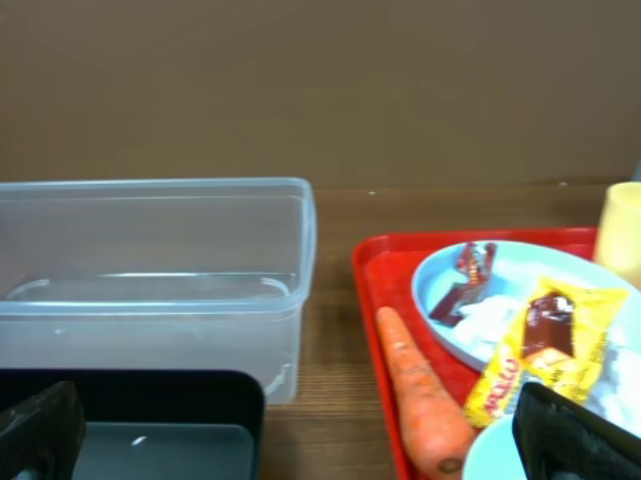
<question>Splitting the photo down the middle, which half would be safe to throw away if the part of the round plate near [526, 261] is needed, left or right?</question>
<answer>left</answer>
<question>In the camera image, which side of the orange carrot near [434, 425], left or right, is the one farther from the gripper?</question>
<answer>right</answer>
